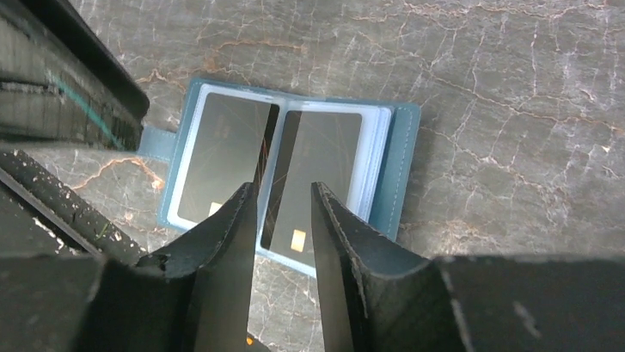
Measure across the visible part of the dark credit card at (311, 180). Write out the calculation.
Actual size ≈ 8.6 cm
Endpoints: (296, 259), (324, 112)
Size in the image = sqrt((324 - 296)^2 + (259 - 112)^2) = 150 px
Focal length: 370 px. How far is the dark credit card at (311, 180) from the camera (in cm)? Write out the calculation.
Distance = focal length * actual size / size in the image = 370 * 8.6 / 150 = 21.2 cm
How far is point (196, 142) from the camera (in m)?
0.248
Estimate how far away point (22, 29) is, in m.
0.117
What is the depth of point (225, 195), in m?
0.234
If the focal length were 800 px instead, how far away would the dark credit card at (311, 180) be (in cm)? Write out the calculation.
Distance = focal length * actual size / size in the image = 800 * 8.6 / 150 = 45.9 cm
